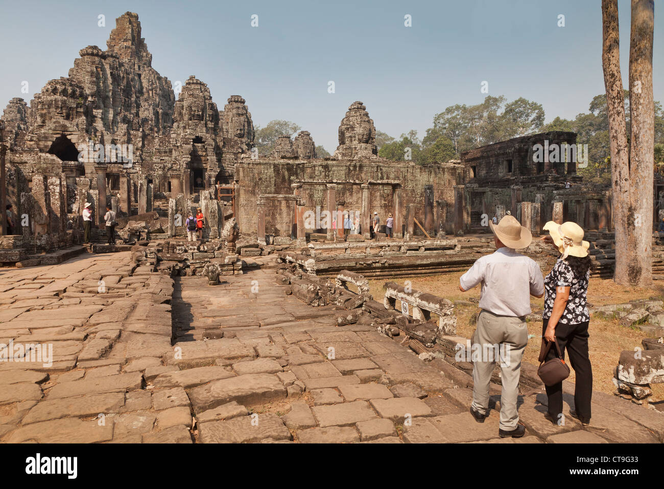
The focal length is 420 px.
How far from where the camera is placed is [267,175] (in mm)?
20234

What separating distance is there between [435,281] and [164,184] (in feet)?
84.7

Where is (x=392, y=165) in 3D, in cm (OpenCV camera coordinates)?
(321, -415, 2219)

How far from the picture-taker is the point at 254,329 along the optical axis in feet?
20.7

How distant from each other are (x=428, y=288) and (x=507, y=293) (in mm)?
9339

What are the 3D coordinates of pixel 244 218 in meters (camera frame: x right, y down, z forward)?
(-4.17, -1.26, 20.05)

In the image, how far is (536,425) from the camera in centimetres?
304

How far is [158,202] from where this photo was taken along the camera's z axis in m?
29.5

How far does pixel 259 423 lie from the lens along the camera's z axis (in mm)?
3049

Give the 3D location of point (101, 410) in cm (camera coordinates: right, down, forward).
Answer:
(-173, 125, 316)

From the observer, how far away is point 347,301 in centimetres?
730

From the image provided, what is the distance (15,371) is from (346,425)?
3166 millimetres

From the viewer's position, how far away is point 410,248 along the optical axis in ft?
48.3

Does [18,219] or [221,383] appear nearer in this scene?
[221,383]

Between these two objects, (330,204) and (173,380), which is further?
(330,204)

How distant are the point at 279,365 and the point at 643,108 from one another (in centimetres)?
1247

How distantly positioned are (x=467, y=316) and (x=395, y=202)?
37.6ft

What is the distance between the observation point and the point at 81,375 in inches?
154

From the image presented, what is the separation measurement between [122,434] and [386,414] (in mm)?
1880

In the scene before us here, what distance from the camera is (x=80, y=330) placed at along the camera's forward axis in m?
5.18
